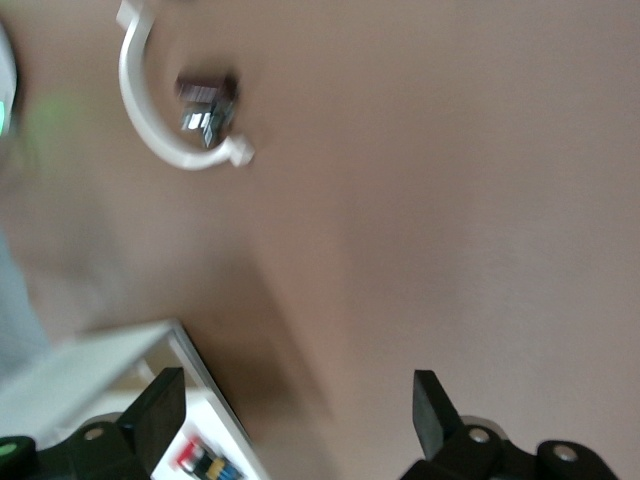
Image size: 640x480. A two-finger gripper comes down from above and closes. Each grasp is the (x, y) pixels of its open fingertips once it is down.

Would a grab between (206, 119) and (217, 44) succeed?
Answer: No

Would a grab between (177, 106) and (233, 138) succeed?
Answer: No

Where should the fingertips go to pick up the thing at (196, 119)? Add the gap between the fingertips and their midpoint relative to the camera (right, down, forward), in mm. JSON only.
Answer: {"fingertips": [[179, 100], [235, 116]], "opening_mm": 75, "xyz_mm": [-126, -148, 417]}

